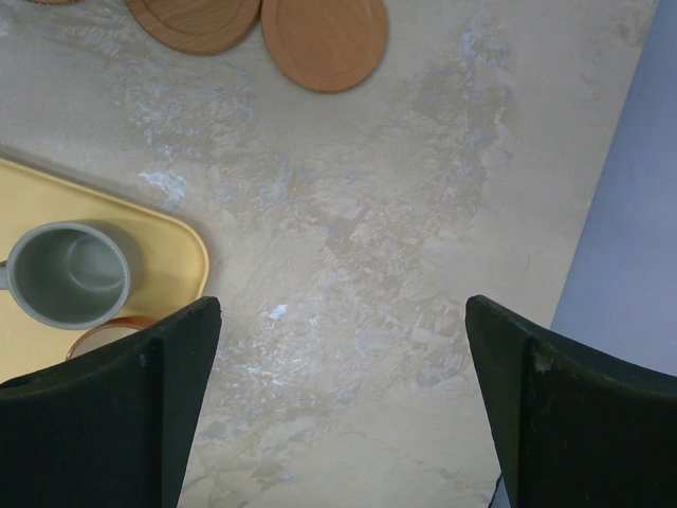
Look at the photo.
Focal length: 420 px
[request] If this photo were rotated 360 degrees, which side would the yellow tray at pixel x=36, y=198 be on, right or left?
[reply] Left.
[request] With the camera turning rightward, would whatever is at the centre of the current view leave the shot later or earlier than the grey cup?
[reply] Later.
